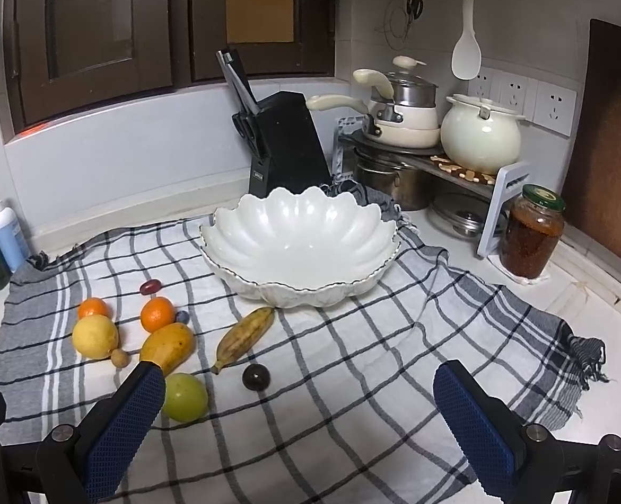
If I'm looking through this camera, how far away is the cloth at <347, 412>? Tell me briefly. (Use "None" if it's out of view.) Approximately 29.6 cm.
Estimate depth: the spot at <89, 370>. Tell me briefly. Approximately 31.2 cm.
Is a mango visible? Yes.
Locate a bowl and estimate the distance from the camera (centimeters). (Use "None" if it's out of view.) <299, 242>, 55.1 cm
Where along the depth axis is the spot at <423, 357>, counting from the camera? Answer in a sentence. It's about 35.5 cm away.
